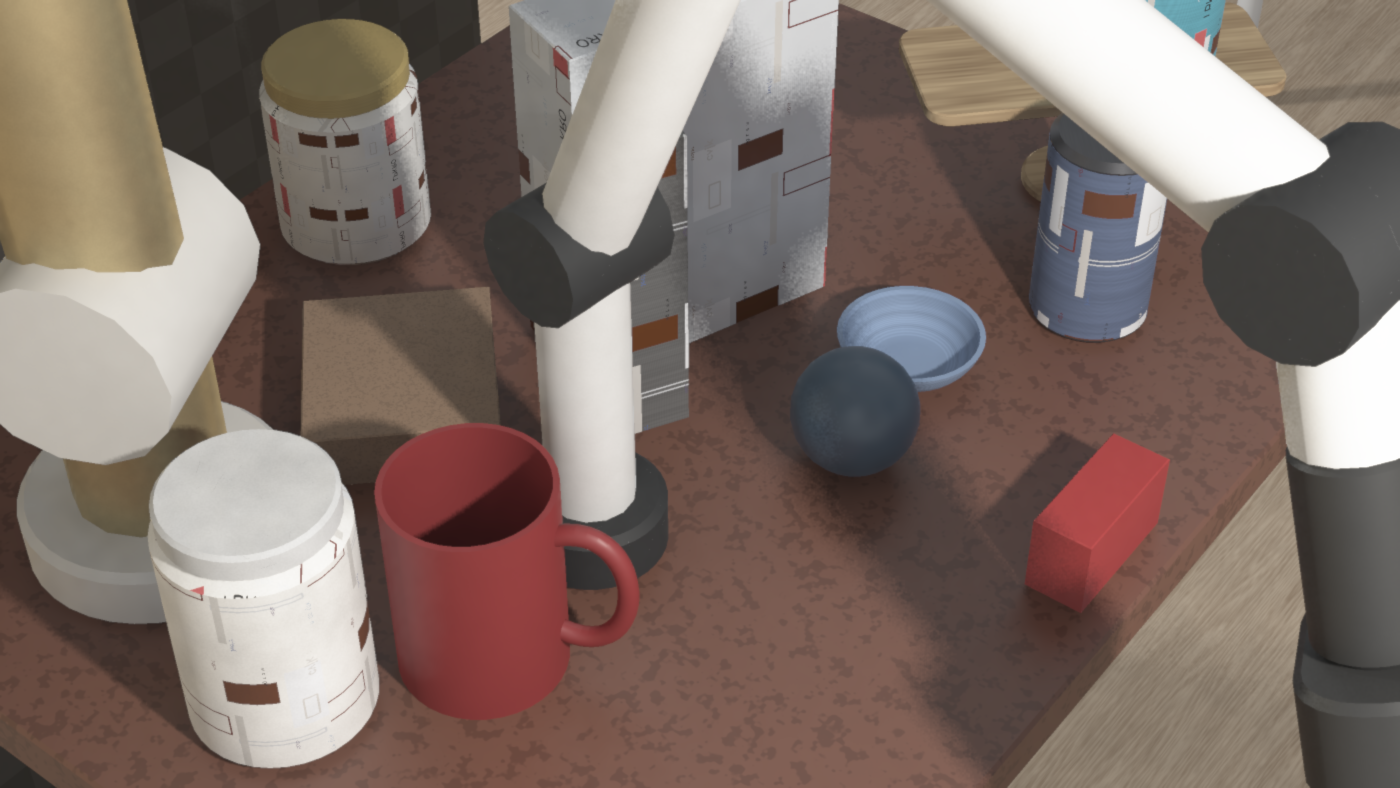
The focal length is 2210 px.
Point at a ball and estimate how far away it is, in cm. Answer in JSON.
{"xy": [855, 411], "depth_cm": 109.6}
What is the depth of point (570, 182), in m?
0.922
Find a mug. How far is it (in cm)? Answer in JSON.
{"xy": [491, 596], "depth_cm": 96.8}
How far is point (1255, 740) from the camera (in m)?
1.904
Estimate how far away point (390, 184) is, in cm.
123.9
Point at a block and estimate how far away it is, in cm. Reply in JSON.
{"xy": [1096, 522], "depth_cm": 105.3}
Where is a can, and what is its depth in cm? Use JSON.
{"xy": [1093, 240], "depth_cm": 116.9}
